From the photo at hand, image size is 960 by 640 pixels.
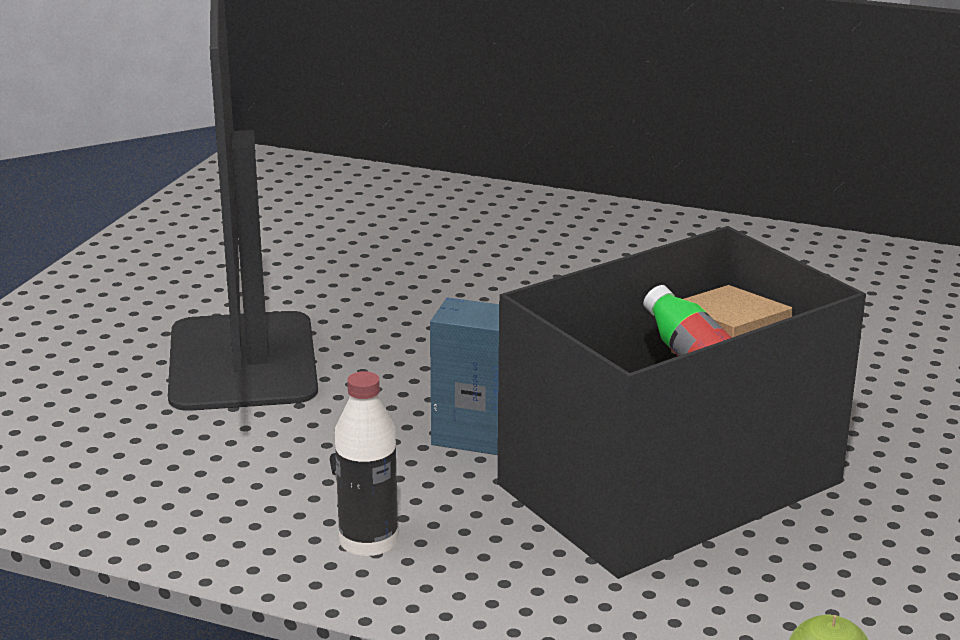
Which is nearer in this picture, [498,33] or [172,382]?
[172,382]

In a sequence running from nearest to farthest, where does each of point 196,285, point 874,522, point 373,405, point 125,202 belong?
1. point 373,405
2. point 874,522
3. point 196,285
4. point 125,202

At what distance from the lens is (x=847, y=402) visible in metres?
1.616

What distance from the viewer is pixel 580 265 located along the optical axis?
214.0 centimetres

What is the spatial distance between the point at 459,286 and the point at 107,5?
2486 millimetres

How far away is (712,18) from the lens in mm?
2188

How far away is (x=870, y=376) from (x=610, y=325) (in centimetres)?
38.9

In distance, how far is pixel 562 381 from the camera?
4.940 feet

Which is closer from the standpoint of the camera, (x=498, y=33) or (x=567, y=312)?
(x=567, y=312)

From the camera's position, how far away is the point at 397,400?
1.814m

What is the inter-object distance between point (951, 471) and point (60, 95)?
10.331ft

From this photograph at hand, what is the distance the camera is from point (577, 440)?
4.955 ft

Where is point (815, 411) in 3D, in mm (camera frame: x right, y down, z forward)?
(335, 91, 1591)

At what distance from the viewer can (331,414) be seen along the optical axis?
1.786 m

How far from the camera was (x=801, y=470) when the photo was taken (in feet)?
5.301

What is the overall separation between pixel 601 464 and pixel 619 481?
0.027m

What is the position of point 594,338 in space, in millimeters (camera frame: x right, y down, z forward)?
(119, 19, 1654)
